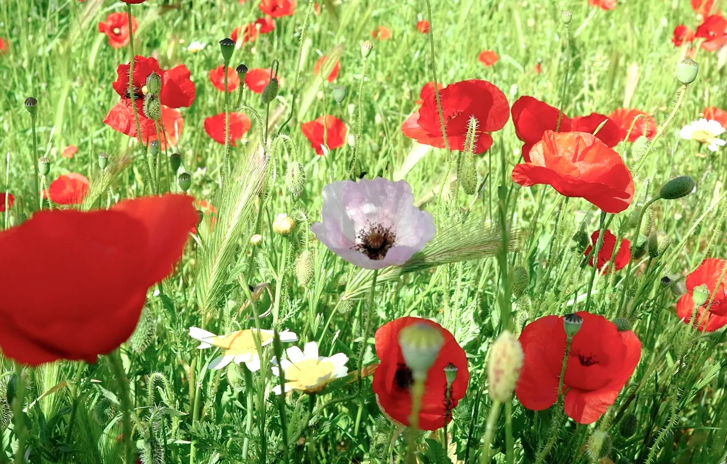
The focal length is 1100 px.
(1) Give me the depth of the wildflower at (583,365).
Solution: 0.583m
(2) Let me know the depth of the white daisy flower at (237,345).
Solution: 0.631m
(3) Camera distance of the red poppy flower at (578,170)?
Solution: 0.631m
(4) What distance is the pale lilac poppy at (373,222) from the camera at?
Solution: 0.578m
